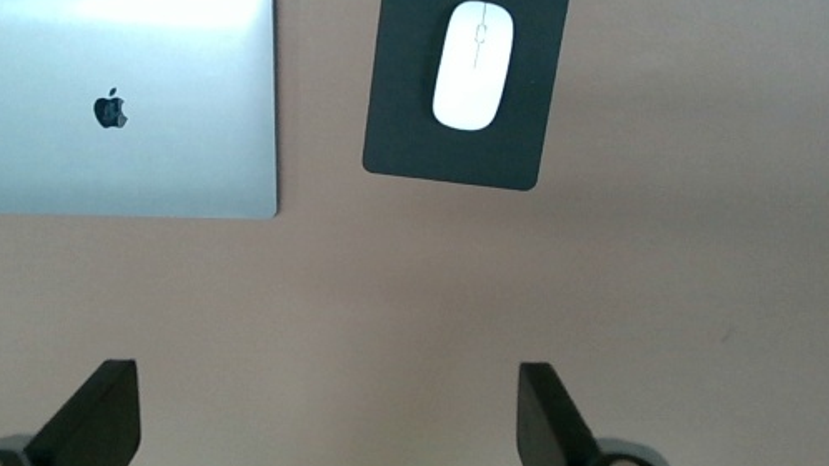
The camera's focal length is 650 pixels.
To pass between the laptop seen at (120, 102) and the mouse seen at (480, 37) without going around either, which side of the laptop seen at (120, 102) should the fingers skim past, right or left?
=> right
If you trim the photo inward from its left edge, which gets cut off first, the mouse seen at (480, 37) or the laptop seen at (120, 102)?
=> the laptop
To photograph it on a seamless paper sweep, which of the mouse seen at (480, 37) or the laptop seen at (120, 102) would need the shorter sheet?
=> the mouse
